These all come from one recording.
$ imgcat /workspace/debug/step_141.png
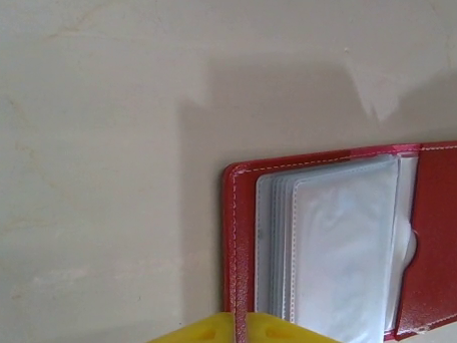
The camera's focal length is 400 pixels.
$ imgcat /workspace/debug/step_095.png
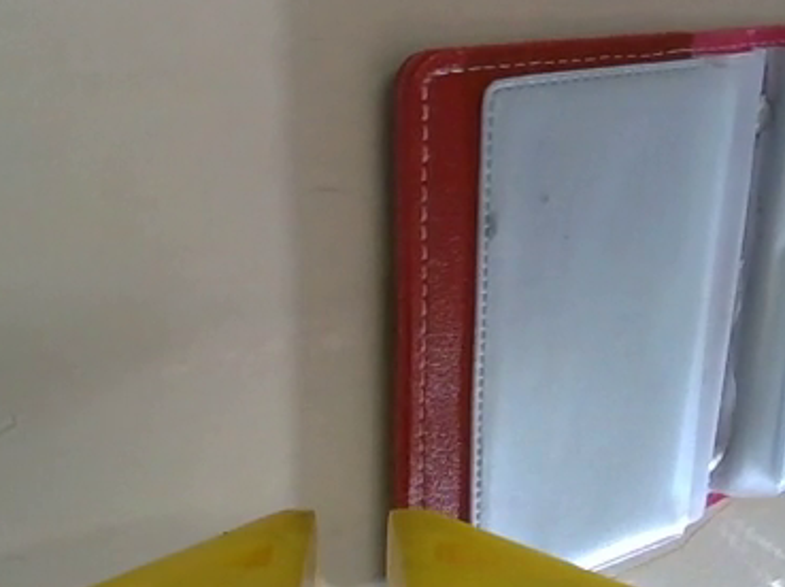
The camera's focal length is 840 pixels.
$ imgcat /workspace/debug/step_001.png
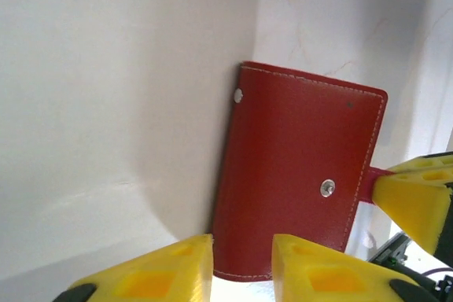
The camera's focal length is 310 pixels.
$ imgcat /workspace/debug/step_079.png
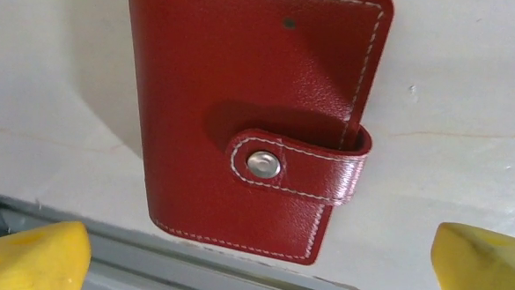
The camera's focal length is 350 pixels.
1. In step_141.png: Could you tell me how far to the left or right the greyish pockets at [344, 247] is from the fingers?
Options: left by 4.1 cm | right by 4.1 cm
right by 4.1 cm
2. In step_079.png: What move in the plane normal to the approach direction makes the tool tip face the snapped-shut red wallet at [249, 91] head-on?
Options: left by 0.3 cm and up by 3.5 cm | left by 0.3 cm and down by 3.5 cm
left by 0.3 cm and up by 3.5 cm
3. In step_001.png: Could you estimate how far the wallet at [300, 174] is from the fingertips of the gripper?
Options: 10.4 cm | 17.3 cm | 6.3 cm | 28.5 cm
6.3 cm
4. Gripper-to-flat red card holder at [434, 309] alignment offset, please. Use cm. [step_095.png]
Right by 1.2 cm and up by 0.9 cm
